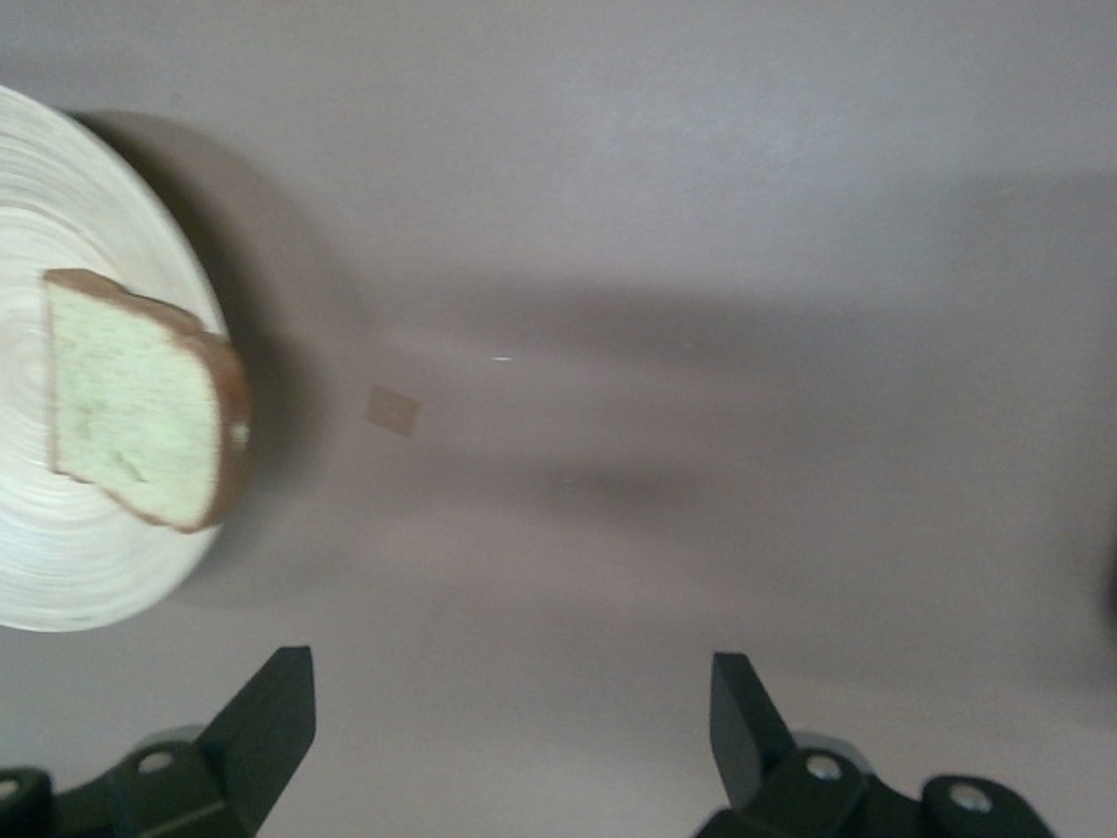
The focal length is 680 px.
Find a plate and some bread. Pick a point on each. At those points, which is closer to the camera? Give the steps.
Plate: pixel (82, 566), depth: about 42.4 cm
Bread: pixel (149, 414), depth: about 36.2 cm
Depths: 36.2 < 42.4
Closer: bread
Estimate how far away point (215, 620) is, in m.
0.453
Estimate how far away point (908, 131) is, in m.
0.303
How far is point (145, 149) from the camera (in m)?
0.369
